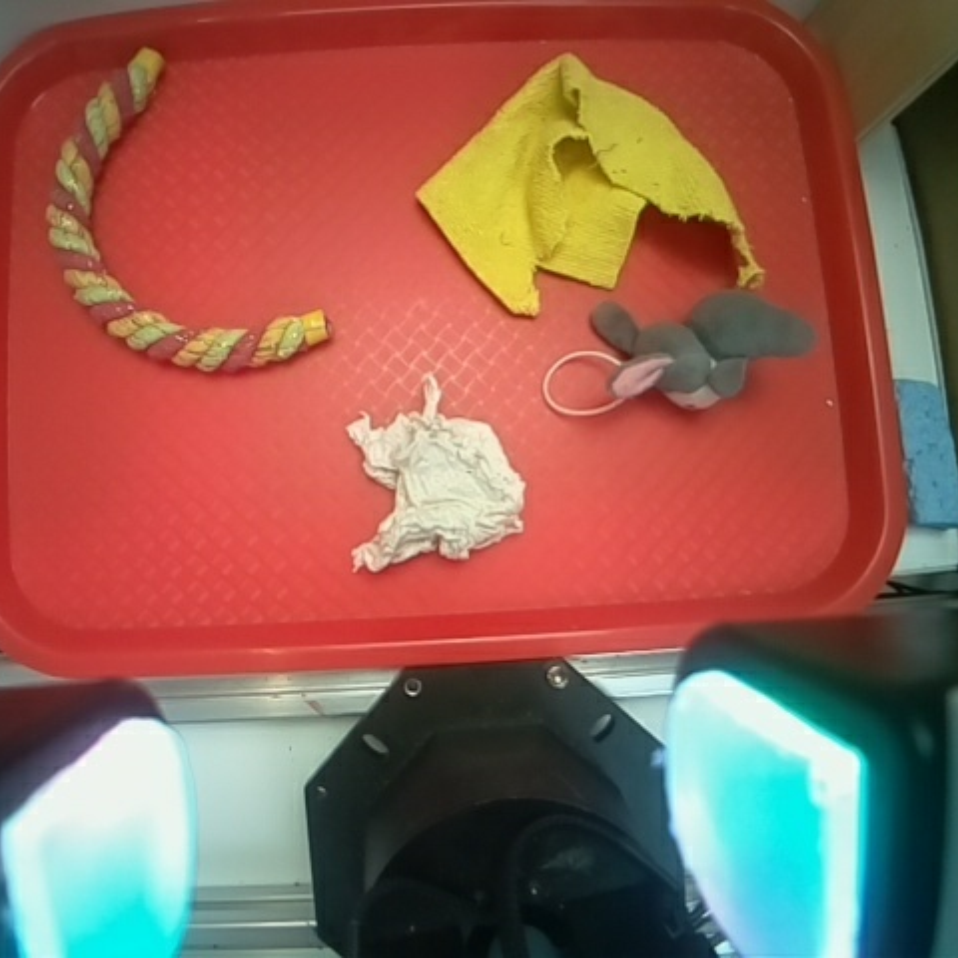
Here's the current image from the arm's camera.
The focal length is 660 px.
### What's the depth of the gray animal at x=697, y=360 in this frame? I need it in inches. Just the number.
10.2

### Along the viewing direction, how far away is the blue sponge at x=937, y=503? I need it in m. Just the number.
0.282

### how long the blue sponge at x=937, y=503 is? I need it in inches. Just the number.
2.6

